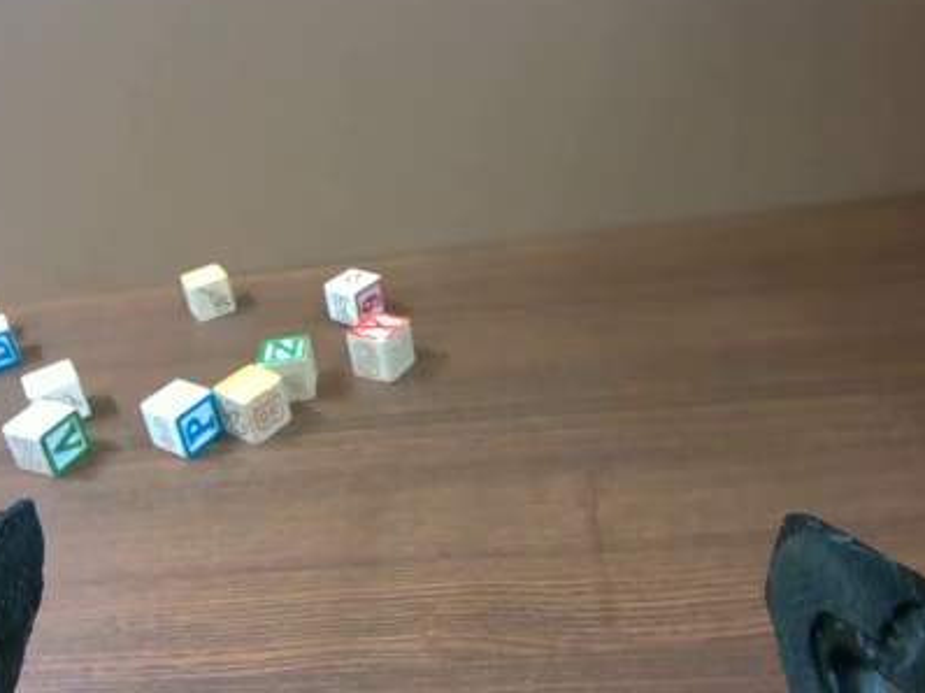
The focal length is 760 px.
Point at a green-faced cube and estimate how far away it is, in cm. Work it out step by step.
Location: (45, 433)
Edge pixels: (14, 460), (80, 416)
Size in pixels = sqrt((80 - 14)^2 + (460 - 416)^2) = 79 px
True size: about 4.4 cm
Distance = focal length * true size / size in pixels = 760 * 4.4 / 79 = 42.3 cm
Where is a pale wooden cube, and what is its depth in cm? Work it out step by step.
Location: (252, 391)
Edge pixels: (242, 368), (265, 439)
Size in pixels = sqrt((265 - 242)^2 + (439 - 368)^2) = 75 px
True size: about 4.3 cm
Distance = focal length * true size / size in pixels = 760 * 4.3 / 75 = 43.6 cm
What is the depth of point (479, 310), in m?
0.536
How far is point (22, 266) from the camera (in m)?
0.657
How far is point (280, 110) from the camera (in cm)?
59.2
